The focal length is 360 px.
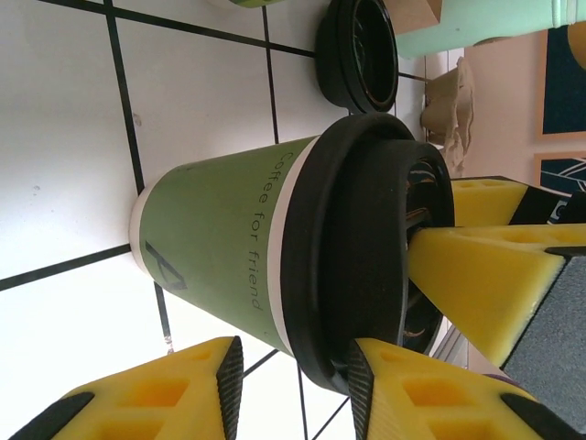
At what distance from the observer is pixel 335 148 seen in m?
0.09

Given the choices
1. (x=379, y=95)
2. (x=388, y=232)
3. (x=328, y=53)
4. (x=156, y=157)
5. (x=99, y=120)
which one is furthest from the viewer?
(x=379, y=95)

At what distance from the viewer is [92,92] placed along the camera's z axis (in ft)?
0.48

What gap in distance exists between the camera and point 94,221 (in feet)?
0.49

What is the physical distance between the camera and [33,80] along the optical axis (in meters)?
0.13

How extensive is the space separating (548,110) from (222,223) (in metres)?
0.68

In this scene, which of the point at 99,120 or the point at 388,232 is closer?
the point at 388,232

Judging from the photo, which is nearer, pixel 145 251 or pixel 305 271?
pixel 305 271

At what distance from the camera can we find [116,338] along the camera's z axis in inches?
6.33

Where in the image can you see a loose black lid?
(359, 54)

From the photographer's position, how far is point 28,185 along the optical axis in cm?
13.1

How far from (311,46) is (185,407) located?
0.26m

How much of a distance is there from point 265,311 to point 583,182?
0.69m

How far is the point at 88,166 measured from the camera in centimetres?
14.7

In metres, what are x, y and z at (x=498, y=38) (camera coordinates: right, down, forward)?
(0.196, -0.174, 0.339)

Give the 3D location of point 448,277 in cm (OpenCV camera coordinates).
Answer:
(4.6, 1.6, 10.7)

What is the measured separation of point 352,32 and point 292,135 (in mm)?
78

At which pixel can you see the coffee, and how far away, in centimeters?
(229,243), 10.6 centimeters

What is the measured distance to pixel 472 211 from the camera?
0.16 m
